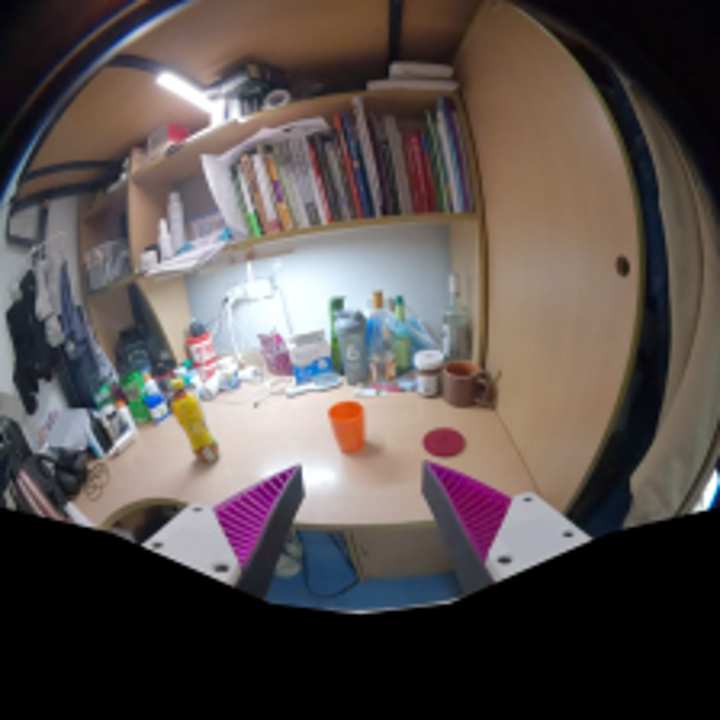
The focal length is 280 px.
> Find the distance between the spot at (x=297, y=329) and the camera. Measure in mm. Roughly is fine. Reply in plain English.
The range from the camera to the spot at (x=297, y=329) is 1101 mm.
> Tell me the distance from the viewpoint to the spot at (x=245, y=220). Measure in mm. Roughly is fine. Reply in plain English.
From where the picture was taken, the spot at (x=245, y=220) is about 641 mm away.
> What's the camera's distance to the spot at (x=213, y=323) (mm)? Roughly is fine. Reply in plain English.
From the viewpoint of this photo, the spot at (x=213, y=323) is 1064 mm away.
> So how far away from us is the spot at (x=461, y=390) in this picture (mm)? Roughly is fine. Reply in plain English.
The depth of the spot at (x=461, y=390) is 673 mm.
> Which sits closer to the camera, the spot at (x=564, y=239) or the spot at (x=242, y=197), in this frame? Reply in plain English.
Between the spot at (x=564, y=239) and the spot at (x=242, y=197), the one more in the foreground is the spot at (x=564, y=239).
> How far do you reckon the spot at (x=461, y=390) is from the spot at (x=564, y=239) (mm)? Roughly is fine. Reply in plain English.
Measured point to point, the spot at (x=461, y=390) and the spot at (x=564, y=239) are 456 mm apart.
